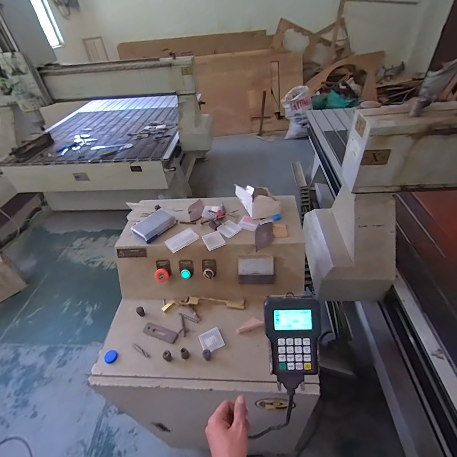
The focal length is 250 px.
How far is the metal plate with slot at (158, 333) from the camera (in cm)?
67.0
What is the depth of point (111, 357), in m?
0.629
